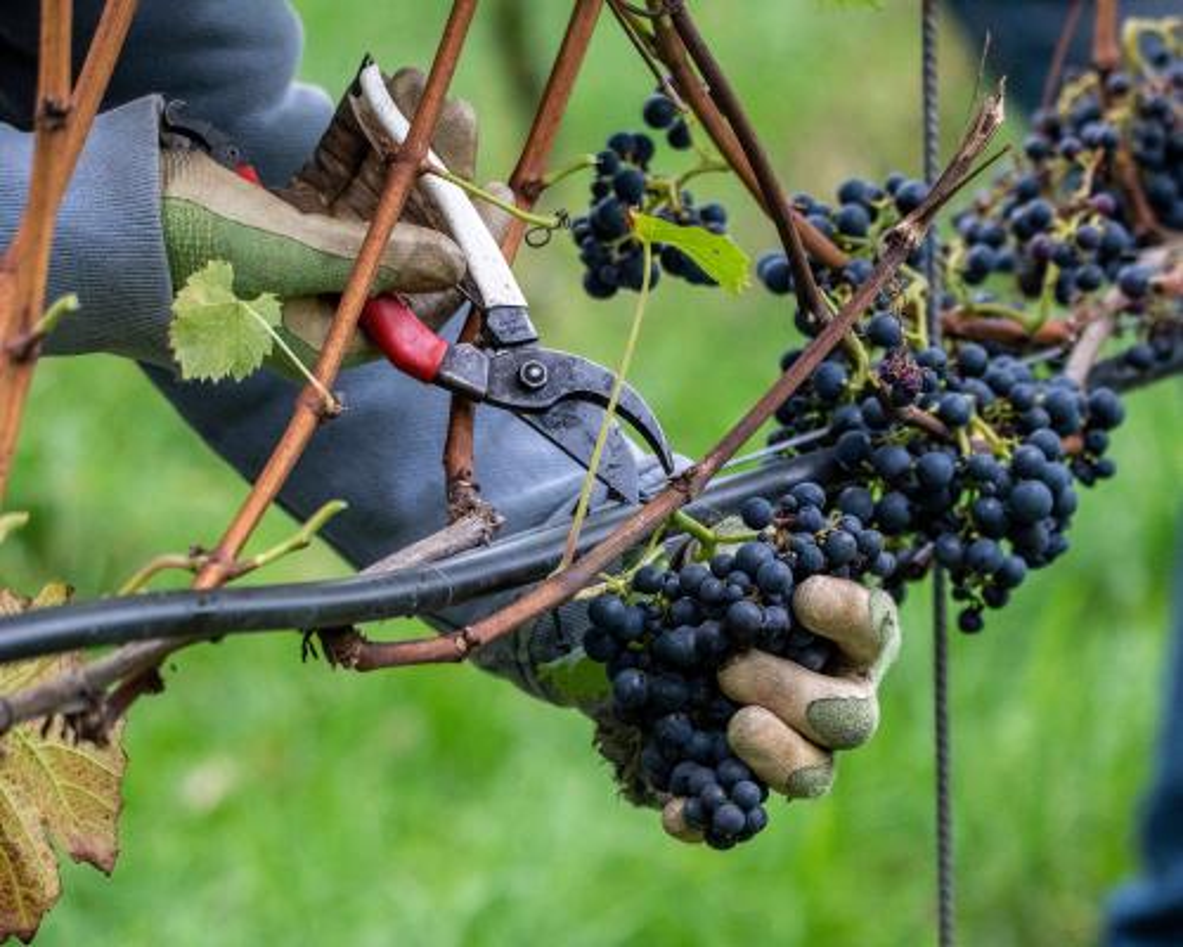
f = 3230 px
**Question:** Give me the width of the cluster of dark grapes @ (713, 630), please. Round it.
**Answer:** 9 centimetres

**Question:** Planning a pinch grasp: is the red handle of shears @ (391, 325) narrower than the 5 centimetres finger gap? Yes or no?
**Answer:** yes

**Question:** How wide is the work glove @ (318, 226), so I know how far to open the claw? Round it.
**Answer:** 10 centimetres

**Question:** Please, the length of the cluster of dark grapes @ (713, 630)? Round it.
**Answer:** 14 centimetres

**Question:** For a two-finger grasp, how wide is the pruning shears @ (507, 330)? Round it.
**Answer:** 5 centimetres

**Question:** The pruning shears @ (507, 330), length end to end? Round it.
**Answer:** 20 centimetres

